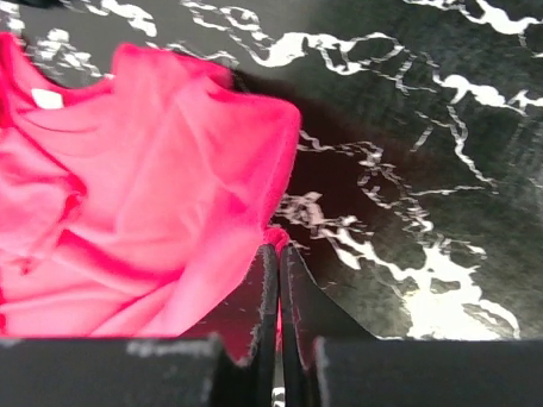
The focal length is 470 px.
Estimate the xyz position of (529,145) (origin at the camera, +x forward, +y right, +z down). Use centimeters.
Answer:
(21.6, 12.2, -2.7)

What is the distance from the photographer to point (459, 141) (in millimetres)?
231

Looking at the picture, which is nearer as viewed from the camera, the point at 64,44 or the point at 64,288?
the point at 64,44

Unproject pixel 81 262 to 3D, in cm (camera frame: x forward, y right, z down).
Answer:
(38.0, -15.3, 4.8)

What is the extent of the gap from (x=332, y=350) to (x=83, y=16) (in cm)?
37.8

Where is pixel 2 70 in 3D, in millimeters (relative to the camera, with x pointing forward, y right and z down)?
(390, -223, -111)

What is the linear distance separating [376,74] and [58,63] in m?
0.26

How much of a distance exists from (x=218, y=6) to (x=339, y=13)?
8.2 centimetres

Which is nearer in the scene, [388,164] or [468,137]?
[468,137]

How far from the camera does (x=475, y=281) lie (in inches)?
9.42

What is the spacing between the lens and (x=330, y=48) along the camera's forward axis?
0.843 feet

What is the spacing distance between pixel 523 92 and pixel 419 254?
0.315 ft

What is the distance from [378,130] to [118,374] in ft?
0.77

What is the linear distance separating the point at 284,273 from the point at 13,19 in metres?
0.39

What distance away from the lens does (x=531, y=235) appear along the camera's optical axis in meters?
0.22

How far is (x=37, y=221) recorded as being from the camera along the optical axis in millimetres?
384

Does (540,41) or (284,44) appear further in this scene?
(284,44)

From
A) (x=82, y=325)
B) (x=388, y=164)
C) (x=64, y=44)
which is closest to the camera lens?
(x=388, y=164)

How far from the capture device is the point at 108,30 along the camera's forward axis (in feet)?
1.11

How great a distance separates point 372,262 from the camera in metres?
0.27

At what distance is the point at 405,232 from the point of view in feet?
0.83

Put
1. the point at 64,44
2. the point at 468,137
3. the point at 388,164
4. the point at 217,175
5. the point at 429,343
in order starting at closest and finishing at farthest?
the point at 429,343
the point at 468,137
the point at 388,164
the point at 217,175
the point at 64,44

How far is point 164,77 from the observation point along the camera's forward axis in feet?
1.01
